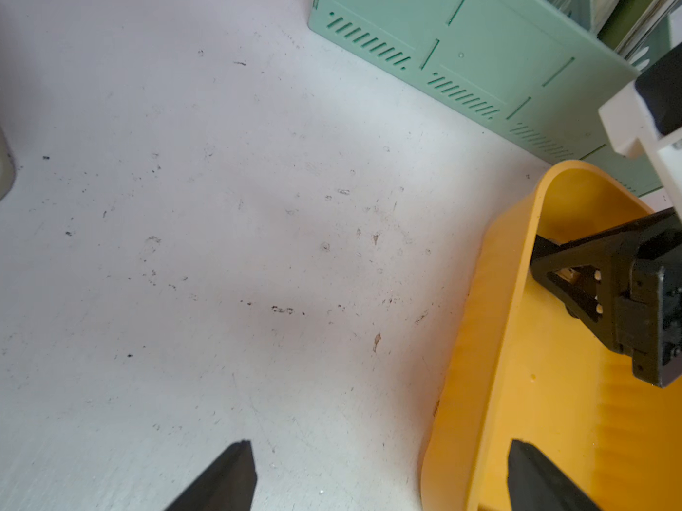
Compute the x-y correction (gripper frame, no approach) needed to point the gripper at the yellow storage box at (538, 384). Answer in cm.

The gripper should go 11.7 cm right and 8.7 cm down.

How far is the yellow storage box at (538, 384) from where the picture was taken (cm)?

Looks like 24.1 cm.

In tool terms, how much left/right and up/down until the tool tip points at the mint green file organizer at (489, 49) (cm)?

Go 7.3 cm right and 11.6 cm up.

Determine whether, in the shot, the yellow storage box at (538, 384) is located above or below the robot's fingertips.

In the shot, the yellow storage box at (538, 384) is above the robot's fingertips.

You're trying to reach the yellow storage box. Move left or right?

Going by the photo, right.

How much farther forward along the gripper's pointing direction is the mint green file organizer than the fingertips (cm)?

The mint green file organizer: 19.3 cm.

